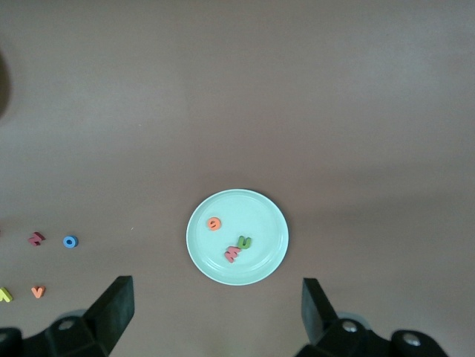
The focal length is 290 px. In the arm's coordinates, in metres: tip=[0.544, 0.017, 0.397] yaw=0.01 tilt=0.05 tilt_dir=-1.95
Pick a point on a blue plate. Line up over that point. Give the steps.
Blue plate: at (246, 213)
Spot straight below the gripper: (235, 177)
Gap right in the image ≈ 0.021 m
Gap up in the image ≈ -0.072 m
Image right, in the arm's axes = (cos(yaw), sin(yaw)) = (cos(0.01), sin(0.01)) = (1.000, 0.010)
Image up, in the arm's axes = (-sin(yaw), cos(yaw)) = (-0.010, 1.000)
Move = gap right × image right + gap up × image up = 0.021 × (1.000, 0.010) + (-0.072) × (-0.010, 1.000) = (0.022, -0.072) m
New position = tip + move = (0.544, 0.017) + (0.022, -0.072) = (0.566, -0.055) m
Distance to move = √(0.022² + (-0.072)²) = 0.075 m
Lined up to begin with (within 0.02 m)? 0.075 ≥ 0.02, so no
